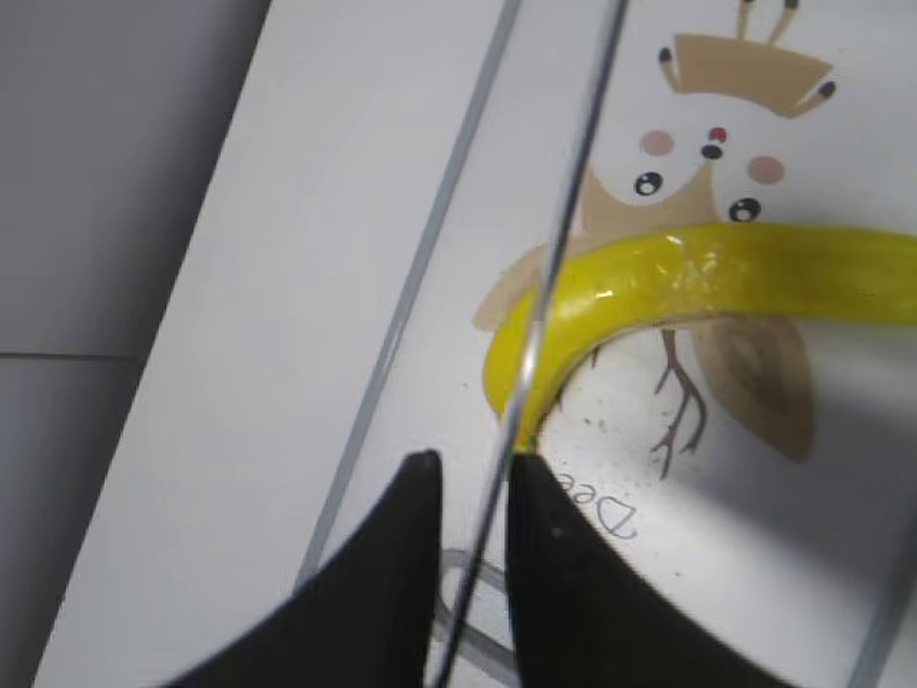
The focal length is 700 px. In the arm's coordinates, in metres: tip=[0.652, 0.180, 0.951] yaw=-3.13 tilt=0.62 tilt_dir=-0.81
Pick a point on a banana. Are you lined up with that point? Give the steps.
Banana: at (791, 271)
Where the gripper would land if it went straight down: (662, 440)
Gap right in the image ≈ 0.049 m
Gap up in the image ≈ 0.061 m
Image right, in the arm's axes = (cos(yaw), sin(yaw)) = (cos(-3.13), sin(-3.13)) = (-1.000, -0.012)
Image up, in the arm's axes = (-sin(yaw), cos(yaw)) = (0.012, -1.000)
Move = gap right × image right + gap up × image up = 0.049 × (-1.000, -0.012) + 0.061 × (0.012, -1.000) = (-0.048, -0.062) m
Target = tip + move = (0.652, 0.180) + (-0.048, -0.062) = (0.604, 0.118) m
Length of the move = √((-0.048)² + (-0.062)²) = 0.078 m
Lined up (within 0.02 m)? 0.078 ≥ 0.02, so no
